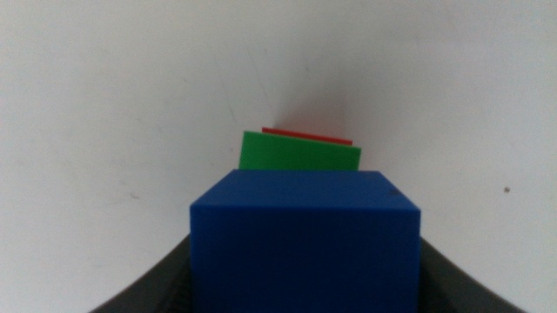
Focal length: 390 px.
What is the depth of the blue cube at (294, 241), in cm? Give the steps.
Actual size ≈ 5.6 cm
Opposite edges: (191, 241), (420, 241)
Size in the image = 420 − 191 = 229 px
Distance = focal length × actual size ÷ size in the image = 390 × 5.6 ÷ 229 = 9.5 cm
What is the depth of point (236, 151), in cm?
26.1
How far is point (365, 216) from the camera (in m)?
0.095
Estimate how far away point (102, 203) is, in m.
0.264
